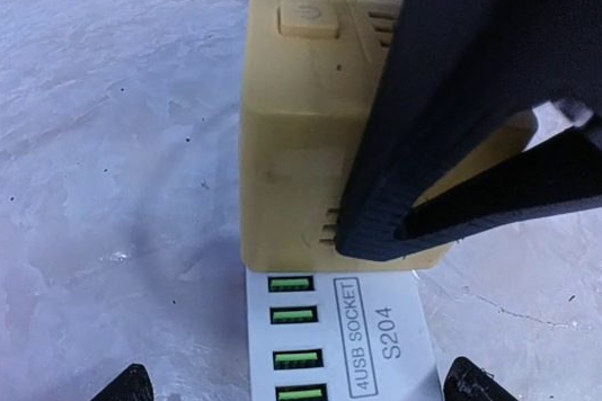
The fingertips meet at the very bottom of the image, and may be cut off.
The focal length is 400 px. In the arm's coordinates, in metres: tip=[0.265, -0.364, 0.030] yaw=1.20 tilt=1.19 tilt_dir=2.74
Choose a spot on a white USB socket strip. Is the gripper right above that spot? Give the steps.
White USB socket strip: at (343, 368)
Spot straight below the gripper: (298, 384)
Gap right in the image: about 0.011 m
Gap up in the image: about 0.002 m
Image right, in the arm's axes = (cos(yaw), sin(yaw)) = (cos(1.20), sin(1.20)) = (0.362, 0.932)
Image up, in the arm's axes = (-sin(yaw), cos(yaw)) = (-0.932, 0.362)
Move = gap right * image right + gap up * image up = 0.011 * (0.362, 0.932) + 0.002 * (-0.932, 0.362) = (0.002, 0.011) m
Goal = tip + move = (0.265, -0.364) + (0.002, 0.011) = (0.267, -0.353) m
Distance to move = sqrt(0.002^2 + 0.011^2) = 0.011 m
Lined up (within 0.02 m)? 0.011 < 0.02, so yes
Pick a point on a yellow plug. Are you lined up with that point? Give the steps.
Yellow plug: at (303, 132)
Spot straight below the gripper: (298, 384)
Gap right in the image: about -0.003 m
Gap up in the image: about 0.025 m
Image right, in the arm's axes = (cos(yaw), sin(yaw)) = (cos(1.20), sin(1.20)) = (0.362, 0.932)
Image up, in the arm's axes = (-sin(yaw), cos(yaw)) = (-0.932, 0.362)
Move = gap right * image right + gap up * image up = -0.003 * (0.362, 0.932) + 0.025 * (-0.932, 0.362) = (-0.024, 0.006) m
Goal = tip + move = (0.265, -0.364) + (-0.024, 0.006) = (0.241, -0.358) m
Distance to move = sqrt((-0.024)^2 + 0.006^2) = 0.025 m
Lined up (within 0.02 m)? 0.025 >= 0.02, so no
